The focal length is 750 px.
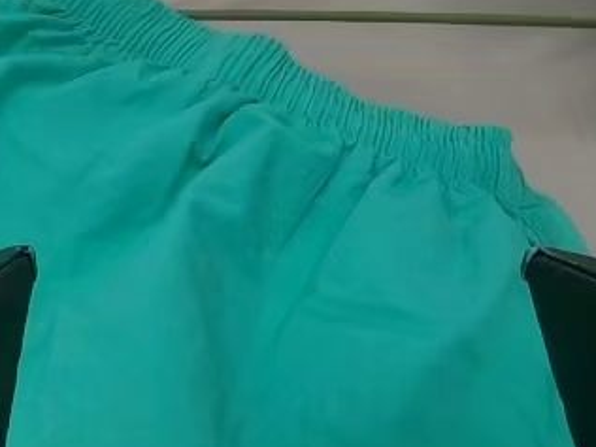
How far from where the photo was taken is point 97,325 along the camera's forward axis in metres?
0.20

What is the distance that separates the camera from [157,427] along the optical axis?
0.18 m

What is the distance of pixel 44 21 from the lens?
28.2cm

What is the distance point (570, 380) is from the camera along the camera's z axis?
9.9 cm

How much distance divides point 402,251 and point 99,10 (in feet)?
0.50

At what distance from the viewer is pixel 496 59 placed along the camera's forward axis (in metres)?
0.35

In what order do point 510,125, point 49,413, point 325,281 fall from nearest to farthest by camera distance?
point 49,413
point 325,281
point 510,125

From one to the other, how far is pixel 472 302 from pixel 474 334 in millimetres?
11

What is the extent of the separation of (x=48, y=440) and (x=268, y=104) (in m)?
0.15

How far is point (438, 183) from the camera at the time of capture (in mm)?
269

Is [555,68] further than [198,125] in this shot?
Yes

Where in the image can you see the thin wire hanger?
(417, 16)

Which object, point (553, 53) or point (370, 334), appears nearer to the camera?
point (370, 334)

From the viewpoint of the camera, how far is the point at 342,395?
207mm

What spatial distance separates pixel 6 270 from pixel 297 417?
0.13 m

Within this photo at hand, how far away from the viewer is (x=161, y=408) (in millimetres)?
186

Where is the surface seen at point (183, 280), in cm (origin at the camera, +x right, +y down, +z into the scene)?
(-3.3, 1.6, 21.3)

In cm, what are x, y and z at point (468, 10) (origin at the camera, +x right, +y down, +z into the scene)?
(8.3, -10.5, 37.9)
